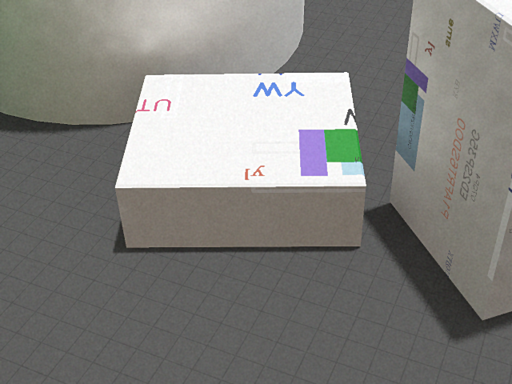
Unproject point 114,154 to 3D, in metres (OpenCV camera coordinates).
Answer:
(-0.060, -0.016, 0.305)

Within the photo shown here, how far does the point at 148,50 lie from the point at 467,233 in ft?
0.505

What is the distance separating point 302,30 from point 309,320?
200mm

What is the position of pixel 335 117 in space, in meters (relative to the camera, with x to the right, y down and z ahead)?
(0.030, -0.028, 0.270)

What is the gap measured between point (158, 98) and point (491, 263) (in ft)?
0.463

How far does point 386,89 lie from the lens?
13.39 inches

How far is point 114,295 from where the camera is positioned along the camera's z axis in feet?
0.795

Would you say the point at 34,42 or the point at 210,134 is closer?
the point at 210,134

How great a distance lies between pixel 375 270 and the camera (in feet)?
0.814

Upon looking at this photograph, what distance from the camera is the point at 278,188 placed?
0.241 meters

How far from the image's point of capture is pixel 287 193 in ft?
0.793

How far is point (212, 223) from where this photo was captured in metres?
0.251

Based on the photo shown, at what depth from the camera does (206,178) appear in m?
0.243

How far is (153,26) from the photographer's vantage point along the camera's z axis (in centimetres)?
29.7

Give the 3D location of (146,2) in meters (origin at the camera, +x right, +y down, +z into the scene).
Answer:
(-0.044, -0.076, 0.289)

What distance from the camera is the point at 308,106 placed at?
277mm

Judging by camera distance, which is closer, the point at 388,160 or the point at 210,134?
the point at 210,134

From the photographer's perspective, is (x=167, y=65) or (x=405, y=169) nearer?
(x=405, y=169)

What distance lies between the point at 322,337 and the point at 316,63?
17.4 centimetres

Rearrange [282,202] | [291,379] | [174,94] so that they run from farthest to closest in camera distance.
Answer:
[174,94], [282,202], [291,379]

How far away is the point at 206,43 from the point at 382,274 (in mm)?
130

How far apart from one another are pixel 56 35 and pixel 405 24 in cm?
19.1

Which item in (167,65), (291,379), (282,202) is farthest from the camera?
(167,65)
